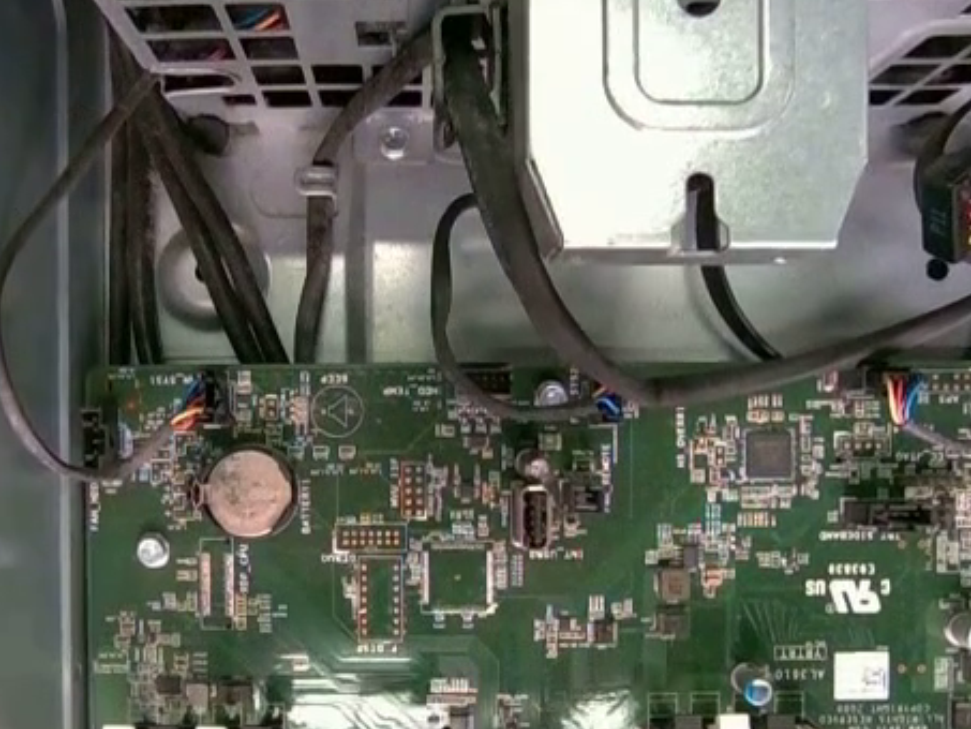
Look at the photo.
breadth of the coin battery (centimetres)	2.1
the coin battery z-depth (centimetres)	19.5
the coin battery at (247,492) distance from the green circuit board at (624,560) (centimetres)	9.0
